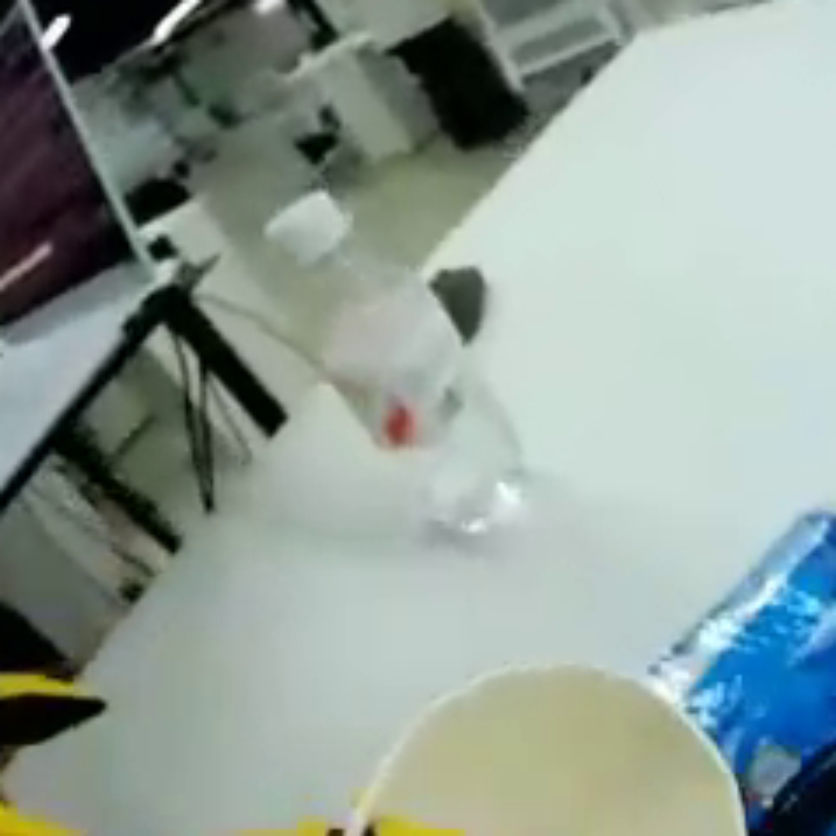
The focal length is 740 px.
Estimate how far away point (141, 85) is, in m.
4.448
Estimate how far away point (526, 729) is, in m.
0.115
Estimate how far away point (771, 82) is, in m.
0.542
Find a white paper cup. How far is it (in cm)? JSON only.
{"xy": [571, 767], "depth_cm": 11.3}
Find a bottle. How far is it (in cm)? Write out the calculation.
Location: (393, 358)
Opposite edges: (343, 394), (452, 330)
Span in the image = √((452 - 343)² + (394 - 330)²) = 126 px
Actual span ≈ 5.5 cm
Depth = focal length · actual span / span in the image = 740 · 5.5 / 126 = 32.3 cm
